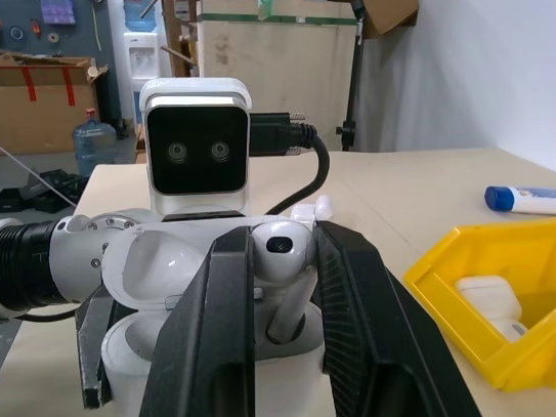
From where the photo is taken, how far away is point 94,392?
9.4 cm

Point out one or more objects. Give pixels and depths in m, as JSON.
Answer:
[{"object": "earbud", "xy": [285, 250], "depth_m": 0.094}]

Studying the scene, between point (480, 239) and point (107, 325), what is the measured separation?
0.327 metres

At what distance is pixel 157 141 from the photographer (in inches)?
6.25

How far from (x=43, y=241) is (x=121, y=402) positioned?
0.175m

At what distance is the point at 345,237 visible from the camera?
3.41 inches

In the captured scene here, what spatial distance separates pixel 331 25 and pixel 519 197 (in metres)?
0.748

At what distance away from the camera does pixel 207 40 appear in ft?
3.405

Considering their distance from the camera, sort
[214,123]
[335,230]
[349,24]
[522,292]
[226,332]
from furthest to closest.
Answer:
[349,24] > [522,292] > [214,123] > [335,230] > [226,332]

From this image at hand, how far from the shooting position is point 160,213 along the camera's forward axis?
178 mm

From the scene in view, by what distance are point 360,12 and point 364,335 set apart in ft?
3.917

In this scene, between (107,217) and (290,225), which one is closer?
(290,225)

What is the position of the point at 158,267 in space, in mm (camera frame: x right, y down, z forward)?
(-32, 16, 107)

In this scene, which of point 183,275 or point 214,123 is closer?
point 183,275

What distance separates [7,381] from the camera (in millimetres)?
260

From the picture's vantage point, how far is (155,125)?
0.155 metres

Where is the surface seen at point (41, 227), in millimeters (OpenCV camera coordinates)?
(-146, 12, 241)

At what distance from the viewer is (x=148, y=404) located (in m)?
0.056
